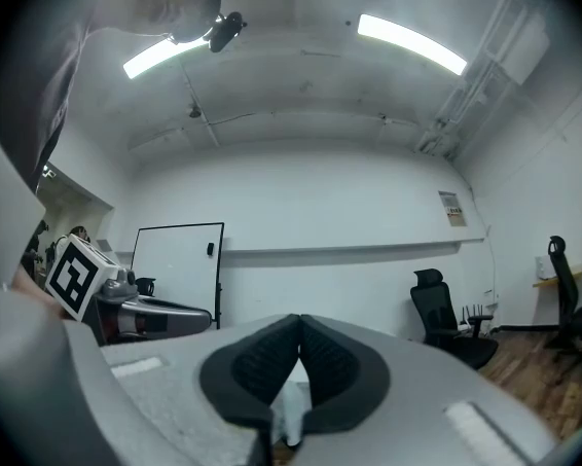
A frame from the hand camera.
Distance to pixel (216, 186) exceeds distance to pixel (206, 294) by how much?

Close to 2.0 feet.

Between pixel (308, 188) and pixel (216, 186), what's the distance?

Approximately 3.8 feet.

Report the depth value at pixel (308, 188).

Estimated at 5.8 feet.

Straight-line distance, pixel (198, 294) to pixel (159, 233)?

I'd say 2.9 feet.

